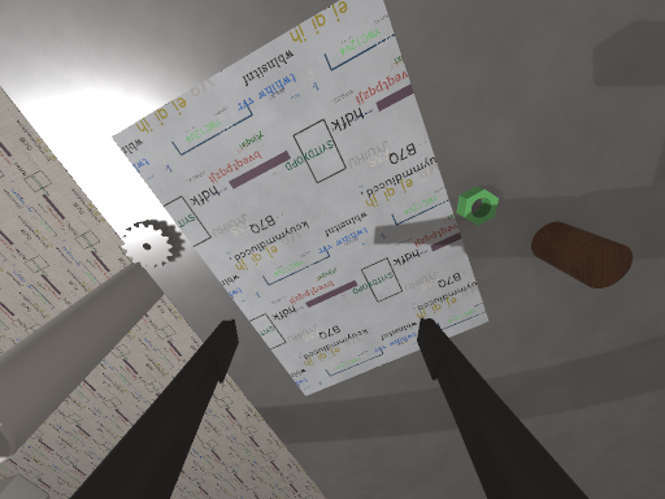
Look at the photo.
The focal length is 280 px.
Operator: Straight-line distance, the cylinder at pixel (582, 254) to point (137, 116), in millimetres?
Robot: Approximately 337 millimeters.
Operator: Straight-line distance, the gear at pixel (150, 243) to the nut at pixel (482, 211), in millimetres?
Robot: Approximately 273 millimeters.
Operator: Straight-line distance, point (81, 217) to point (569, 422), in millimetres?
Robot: Approximately 1250 millimeters.
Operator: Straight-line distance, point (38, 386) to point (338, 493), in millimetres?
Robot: Approximately 390 millimeters.
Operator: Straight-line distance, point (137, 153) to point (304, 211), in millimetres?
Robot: Approximately 130 millimeters.
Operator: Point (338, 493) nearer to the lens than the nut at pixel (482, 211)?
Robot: No.
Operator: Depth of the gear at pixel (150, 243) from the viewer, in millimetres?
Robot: Approximately 228 millimeters.
